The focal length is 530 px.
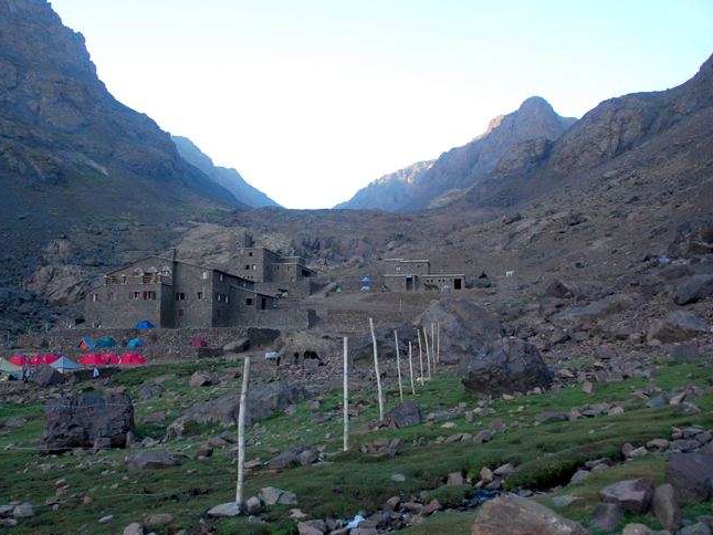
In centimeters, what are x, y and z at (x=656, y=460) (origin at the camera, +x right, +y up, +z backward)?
(632, -409, -1157)

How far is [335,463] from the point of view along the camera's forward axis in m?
16.1

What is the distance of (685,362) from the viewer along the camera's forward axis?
22.9 m

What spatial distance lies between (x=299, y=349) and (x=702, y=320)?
2618 cm

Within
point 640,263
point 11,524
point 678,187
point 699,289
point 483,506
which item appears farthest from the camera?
point 678,187

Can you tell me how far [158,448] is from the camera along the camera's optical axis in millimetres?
21550

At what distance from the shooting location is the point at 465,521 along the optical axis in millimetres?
10417

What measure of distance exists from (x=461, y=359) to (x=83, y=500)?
80.0ft

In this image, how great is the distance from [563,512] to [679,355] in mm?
16858

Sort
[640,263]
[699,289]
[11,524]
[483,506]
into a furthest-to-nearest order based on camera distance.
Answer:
[640,263], [699,289], [11,524], [483,506]

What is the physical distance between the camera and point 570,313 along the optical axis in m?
36.8

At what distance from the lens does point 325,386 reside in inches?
1211

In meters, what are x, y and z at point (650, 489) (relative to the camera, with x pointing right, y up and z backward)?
(4.89, -3.71, -9.12)

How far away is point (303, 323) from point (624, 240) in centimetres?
4112

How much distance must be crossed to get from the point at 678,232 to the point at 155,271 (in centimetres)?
5033

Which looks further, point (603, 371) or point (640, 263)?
point (640, 263)

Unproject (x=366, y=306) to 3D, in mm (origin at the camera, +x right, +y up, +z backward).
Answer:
(1065, -4510, -60438)

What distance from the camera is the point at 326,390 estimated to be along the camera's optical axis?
3022cm

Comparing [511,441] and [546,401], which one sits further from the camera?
[546,401]

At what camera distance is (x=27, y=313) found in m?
70.3

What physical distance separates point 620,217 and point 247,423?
6871 cm

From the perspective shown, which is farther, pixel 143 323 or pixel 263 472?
pixel 143 323

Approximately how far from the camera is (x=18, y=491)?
1497 cm
